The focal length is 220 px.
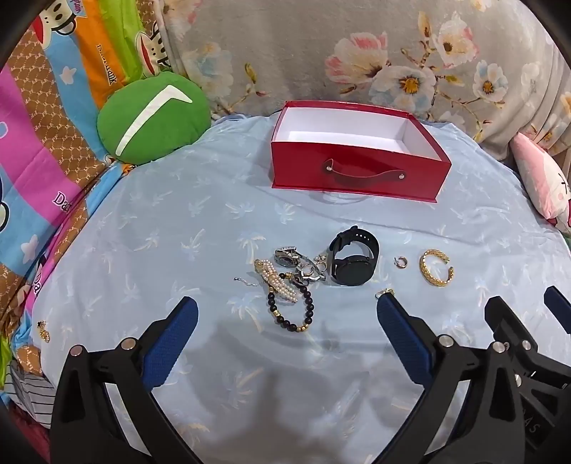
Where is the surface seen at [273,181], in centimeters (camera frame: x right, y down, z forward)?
(-2.3, -9.5, 40.8)

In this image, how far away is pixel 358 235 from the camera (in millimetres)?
292

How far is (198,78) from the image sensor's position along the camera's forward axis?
0.540 metres

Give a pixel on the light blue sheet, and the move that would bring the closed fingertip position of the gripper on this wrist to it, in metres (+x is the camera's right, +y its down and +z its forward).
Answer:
(178, 221), offset (-0.181, -0.051, 0.212)

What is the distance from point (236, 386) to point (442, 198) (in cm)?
48.0

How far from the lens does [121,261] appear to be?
0.282 m

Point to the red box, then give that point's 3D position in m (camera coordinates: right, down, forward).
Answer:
(357, 171), at (0.121, -0.100, 0.345)

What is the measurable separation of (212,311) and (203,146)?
465 mm

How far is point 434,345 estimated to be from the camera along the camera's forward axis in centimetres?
6.1

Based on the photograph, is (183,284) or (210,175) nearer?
(183,284)

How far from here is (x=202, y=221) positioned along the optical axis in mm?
340

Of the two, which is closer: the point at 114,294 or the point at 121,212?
the point at 114,294

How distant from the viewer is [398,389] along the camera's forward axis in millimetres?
162

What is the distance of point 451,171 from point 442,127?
0.748ft

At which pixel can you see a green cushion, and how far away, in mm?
[153,118], 475 mm

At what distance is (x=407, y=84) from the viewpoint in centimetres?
47.1

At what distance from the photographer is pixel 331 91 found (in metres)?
0.553

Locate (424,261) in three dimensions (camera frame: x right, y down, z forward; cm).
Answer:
(19.7, 4.3, 26.5)

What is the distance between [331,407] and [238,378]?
3.83 inches

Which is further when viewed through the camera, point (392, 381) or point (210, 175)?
point (210, 175)
